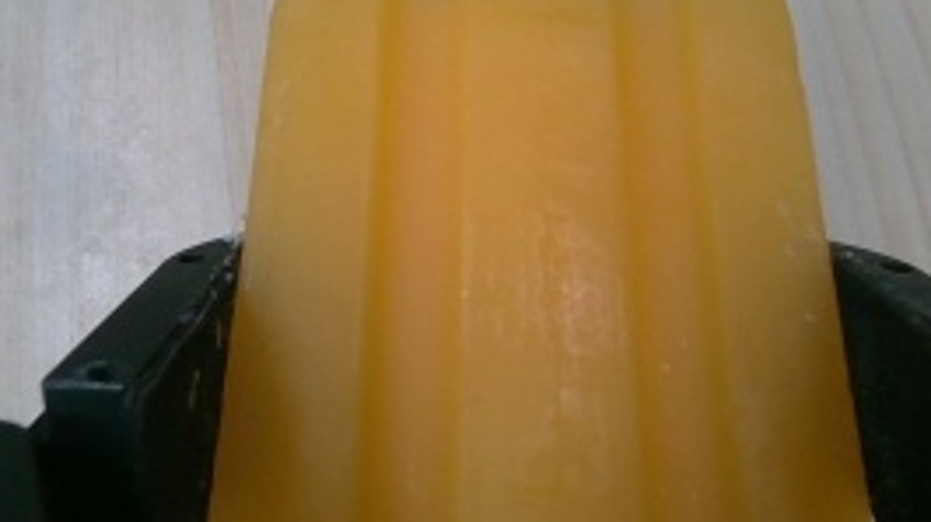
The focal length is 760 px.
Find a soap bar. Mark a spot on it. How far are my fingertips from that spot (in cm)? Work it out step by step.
Where the fingertips would meet: pixel (514, 268), depth ~ 11.2 cm
Soap bar: pixel (540, 439), depth ~ 7.8 cm
Ahead = object depth - fingertip depth = 7.8 - 11.2 = -3.4 cm
Right of the fingertips ~ 0.0 cm
Down from the fingertips ~ 1.6 cm
Straight-line distance = sqrt(ahead**2 + right**2 + down**2) = sqrt((-3.4)**2 + 0.0**2 + 1.6**2) = 3.8 cm
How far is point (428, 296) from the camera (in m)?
0.08
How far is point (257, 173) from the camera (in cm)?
8.8
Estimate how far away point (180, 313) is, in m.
0.07
